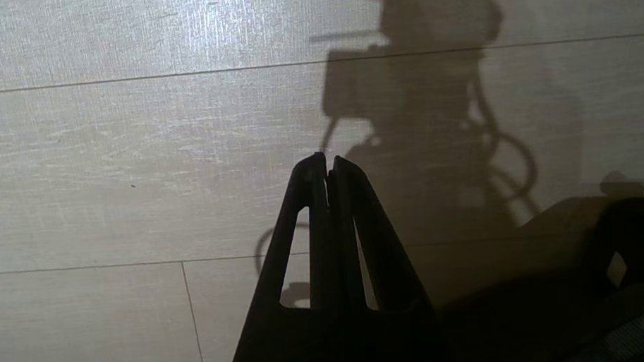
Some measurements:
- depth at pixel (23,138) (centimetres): 42
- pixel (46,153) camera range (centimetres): 43
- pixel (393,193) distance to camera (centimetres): 47
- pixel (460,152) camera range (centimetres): 45
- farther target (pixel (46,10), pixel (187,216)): pixel (187,216)
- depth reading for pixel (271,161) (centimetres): 45
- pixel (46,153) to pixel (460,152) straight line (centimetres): 40
